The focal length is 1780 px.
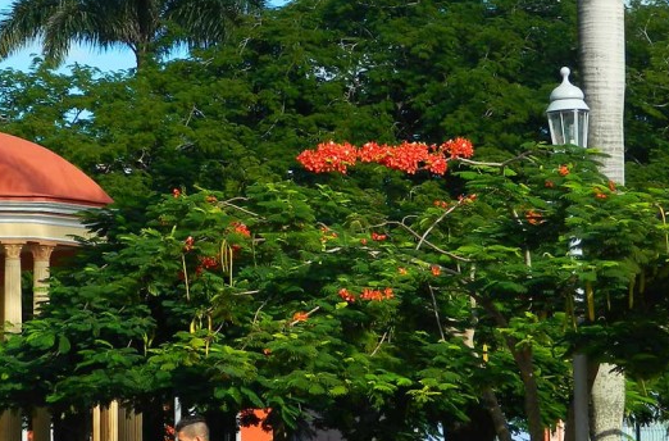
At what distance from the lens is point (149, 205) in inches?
931

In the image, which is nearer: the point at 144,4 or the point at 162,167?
the point at 162,167

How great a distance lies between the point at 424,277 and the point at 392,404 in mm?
4832

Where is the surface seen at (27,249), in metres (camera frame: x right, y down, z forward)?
(-5.27, 0.49, 30.60)

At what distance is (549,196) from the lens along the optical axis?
15.8 metres

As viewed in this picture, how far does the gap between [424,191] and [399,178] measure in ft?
7.24

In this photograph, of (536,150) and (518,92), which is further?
(518,92)

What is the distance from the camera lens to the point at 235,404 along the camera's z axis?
64.1 ft

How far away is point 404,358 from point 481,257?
6.95 ft

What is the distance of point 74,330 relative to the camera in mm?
22588

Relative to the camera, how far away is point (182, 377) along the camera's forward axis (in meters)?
20.2

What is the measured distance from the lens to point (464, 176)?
1678 cm

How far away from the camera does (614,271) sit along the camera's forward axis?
14528 millimetres

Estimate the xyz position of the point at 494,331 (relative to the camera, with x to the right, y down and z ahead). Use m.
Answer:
(1.49, 1.03, 16.72)

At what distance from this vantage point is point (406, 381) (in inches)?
646

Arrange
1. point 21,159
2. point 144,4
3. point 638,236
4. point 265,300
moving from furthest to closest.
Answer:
point 144,4 > point 21,159 > point 265,300 > point 638,236

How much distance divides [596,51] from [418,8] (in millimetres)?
15784

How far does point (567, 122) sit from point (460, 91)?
558 inches

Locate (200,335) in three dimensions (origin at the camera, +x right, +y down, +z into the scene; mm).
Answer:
(-1440, 1232, 19201)

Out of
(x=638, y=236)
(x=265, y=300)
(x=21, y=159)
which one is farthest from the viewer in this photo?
(x=21, y=159)

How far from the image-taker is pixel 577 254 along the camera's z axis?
604 inches

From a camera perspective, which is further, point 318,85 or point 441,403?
point 318,85

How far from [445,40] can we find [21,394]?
11.9m
